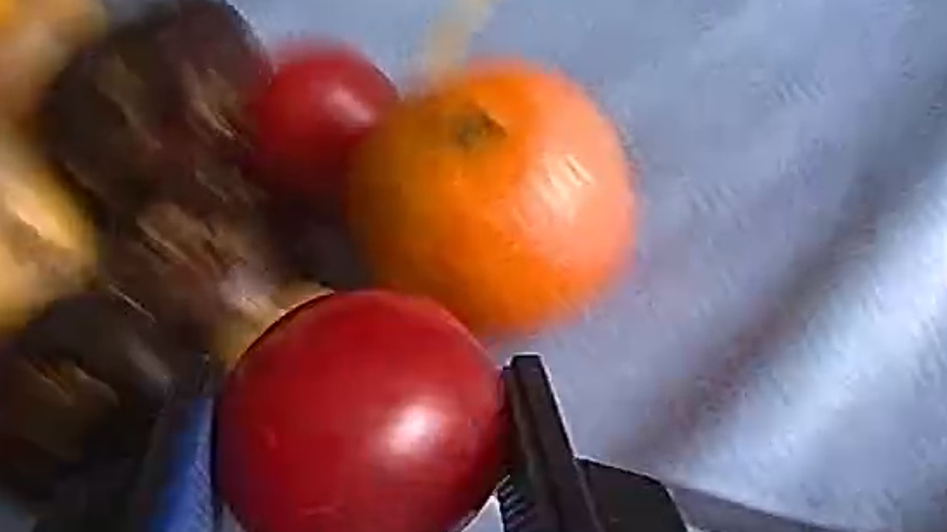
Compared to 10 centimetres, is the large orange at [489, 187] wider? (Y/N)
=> N
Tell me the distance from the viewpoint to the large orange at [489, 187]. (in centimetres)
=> Approx. 15.6 centimetres
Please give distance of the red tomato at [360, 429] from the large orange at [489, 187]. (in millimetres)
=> Approx. 55 millimetres
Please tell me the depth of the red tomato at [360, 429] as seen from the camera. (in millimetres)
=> Approx. 109 millimetres
